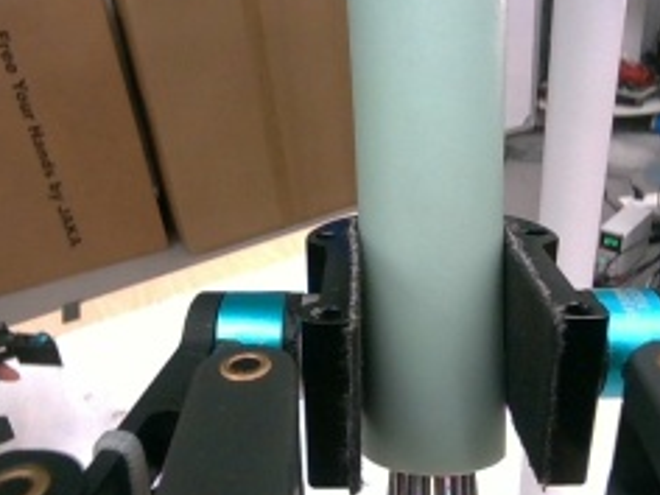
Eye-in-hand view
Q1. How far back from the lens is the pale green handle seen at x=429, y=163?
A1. approx. 0.09 m

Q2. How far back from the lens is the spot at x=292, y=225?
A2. approx. 2.43 m

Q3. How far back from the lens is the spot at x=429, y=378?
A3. approx. 0.09 m

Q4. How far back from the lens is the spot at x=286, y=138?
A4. approx. 2.27 m

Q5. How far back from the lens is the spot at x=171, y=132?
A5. approx. 2.10 m

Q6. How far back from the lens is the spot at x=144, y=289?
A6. approx. 0.84 m

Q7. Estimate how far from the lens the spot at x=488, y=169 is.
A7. approx. 0.09 m

